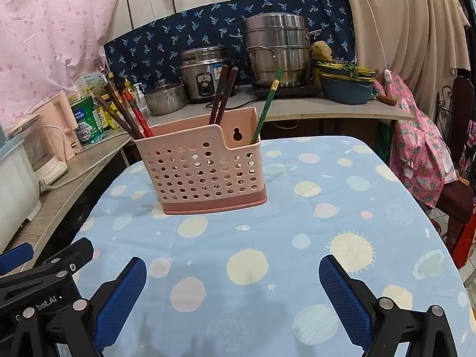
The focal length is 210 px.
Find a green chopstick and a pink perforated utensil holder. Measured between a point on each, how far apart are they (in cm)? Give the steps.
Green chopstick: pixel (280, 71), depth ≈ 27.7 cm
Pink perforated utensil holder: pixel (201, 168), depth ≈ 30.9 cm
Difference in the image plane ≈ 18.9 cm
Depth difference = 30.9 - 27.7 = 3.2 cm
Distance = sqrt(difference in the image plane^2 + depth difference^2) = sqrt(18.9^2 + 3.2^2) = 19.2 cm
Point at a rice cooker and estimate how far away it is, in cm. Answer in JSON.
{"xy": [201, 63], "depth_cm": 76.8}
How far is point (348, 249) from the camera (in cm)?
24.7
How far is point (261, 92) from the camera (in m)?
0.76
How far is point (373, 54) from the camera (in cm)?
74.4
